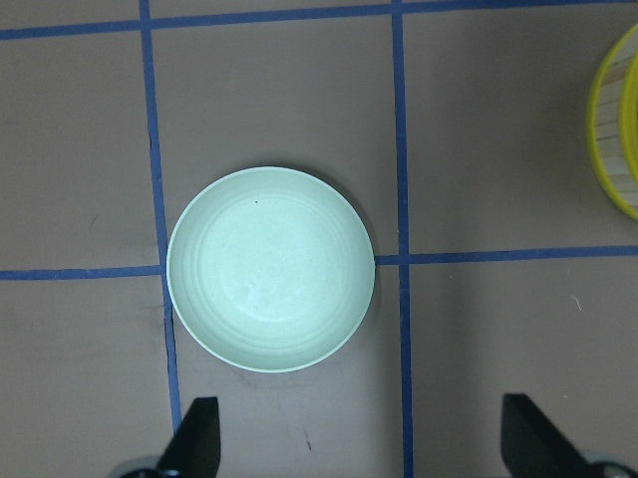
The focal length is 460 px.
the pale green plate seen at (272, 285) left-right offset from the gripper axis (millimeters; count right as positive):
-63
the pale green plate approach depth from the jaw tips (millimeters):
309
